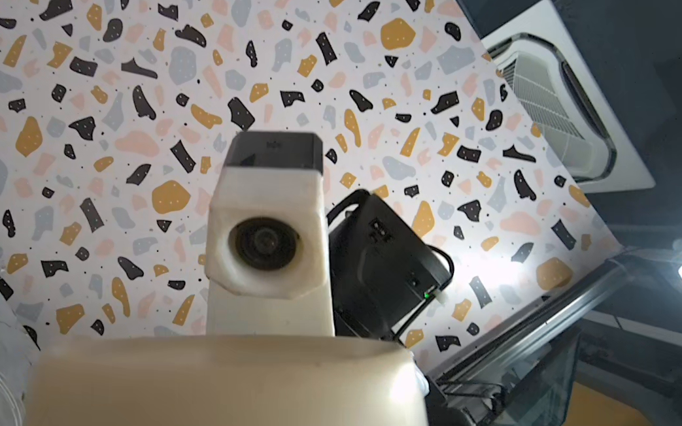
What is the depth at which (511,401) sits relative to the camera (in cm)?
68.0

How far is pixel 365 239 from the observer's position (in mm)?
231

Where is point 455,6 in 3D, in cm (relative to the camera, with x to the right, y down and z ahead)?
(18.7, -34.0, 86.4)

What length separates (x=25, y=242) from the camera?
62.2 cm

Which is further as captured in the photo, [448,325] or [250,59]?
[448,325]

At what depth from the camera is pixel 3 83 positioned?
0.61 m

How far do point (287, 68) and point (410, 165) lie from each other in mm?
272

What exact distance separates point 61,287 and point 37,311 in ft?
0.18

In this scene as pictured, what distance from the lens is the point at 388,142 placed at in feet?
2.71

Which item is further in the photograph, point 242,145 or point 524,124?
point 524,124

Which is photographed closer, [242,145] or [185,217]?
[242,145]

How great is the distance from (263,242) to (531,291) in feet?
2.85

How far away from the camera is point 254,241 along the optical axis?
0.13 meters

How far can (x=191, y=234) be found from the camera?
0.71m

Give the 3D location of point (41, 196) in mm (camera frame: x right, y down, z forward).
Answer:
(-491, -25, 630)

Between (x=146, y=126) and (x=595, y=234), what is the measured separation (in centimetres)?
83.2

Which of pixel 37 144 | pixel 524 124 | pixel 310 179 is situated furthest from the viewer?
pixel 524 124

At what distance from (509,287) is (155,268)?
0.64m

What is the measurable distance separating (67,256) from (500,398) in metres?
0.68

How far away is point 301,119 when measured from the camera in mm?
774

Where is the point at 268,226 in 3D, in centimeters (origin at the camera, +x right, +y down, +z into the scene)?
(-2.2, 0.4, 12.6)

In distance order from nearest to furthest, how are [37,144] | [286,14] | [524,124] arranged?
[37,144] < [286,14] < [524,124]

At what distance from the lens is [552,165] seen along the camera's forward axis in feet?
3.03
